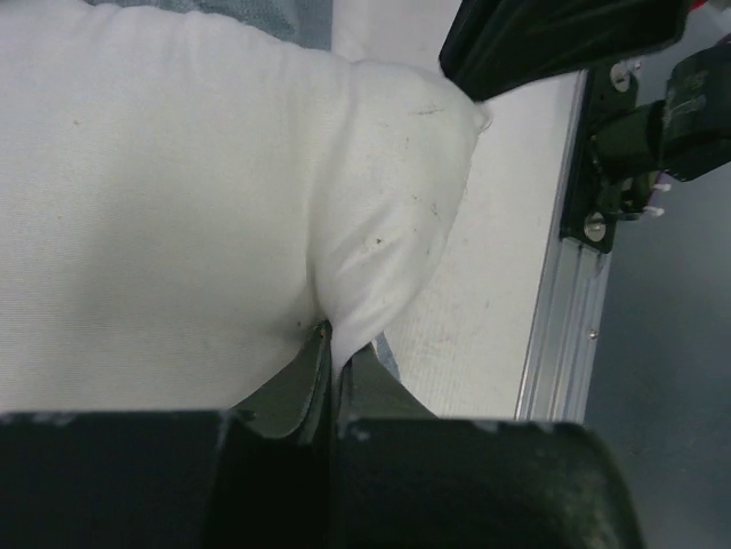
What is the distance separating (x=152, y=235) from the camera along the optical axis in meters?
0.139

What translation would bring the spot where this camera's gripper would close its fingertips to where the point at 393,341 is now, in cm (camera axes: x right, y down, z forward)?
(2.8, 2.9, 18.8)

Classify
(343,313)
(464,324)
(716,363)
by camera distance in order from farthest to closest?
(716,363) > (464,324) > (343,313)

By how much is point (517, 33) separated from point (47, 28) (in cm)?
15.7

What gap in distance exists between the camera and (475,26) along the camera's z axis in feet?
0.537

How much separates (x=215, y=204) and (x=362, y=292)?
57 millimetres

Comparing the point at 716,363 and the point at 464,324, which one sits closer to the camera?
the point at 464,324

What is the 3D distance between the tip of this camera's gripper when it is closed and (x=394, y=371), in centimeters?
19.5

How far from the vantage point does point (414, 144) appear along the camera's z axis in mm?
139

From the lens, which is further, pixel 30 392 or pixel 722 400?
pixel 722 400

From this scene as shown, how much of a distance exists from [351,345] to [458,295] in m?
0.263

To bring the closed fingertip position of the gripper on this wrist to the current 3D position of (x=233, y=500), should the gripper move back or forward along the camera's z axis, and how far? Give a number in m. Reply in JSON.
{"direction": "back", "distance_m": 0.111}

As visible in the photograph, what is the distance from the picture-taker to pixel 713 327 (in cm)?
55.1

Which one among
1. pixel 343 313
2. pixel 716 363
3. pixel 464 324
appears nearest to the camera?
pixel 343 313

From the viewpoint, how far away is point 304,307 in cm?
14.7

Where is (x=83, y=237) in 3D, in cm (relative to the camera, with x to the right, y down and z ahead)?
(-8.3, -1.3, 13.2)

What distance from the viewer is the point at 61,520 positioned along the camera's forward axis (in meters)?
0.029

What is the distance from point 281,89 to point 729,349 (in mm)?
670

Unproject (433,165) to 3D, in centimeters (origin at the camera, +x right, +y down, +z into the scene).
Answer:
(2.2, -3.5, 13.8)

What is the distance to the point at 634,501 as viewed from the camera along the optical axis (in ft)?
1.539

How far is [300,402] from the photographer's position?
0.082 metres

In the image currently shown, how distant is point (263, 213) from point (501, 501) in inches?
5.06

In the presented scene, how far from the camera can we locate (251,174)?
145mm

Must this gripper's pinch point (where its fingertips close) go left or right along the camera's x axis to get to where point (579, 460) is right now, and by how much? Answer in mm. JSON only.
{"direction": "right", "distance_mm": 20}

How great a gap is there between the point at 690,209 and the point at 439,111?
54.1cm

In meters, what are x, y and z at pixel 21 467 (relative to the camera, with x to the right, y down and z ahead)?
(-0.024, 0.013, 0.031)

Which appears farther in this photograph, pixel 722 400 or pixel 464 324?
pixel 722 400
